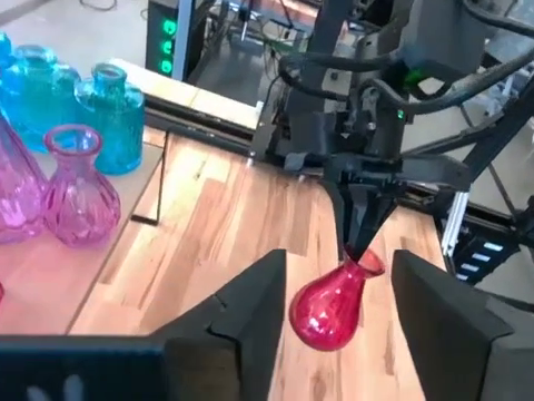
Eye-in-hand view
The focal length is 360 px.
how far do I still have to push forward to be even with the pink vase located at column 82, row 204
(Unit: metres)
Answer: Around 0.174 metres.
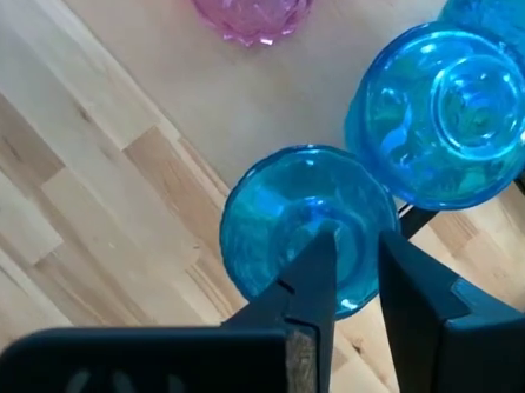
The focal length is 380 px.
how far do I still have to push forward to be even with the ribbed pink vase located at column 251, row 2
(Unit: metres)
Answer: Around 0.086 metres.
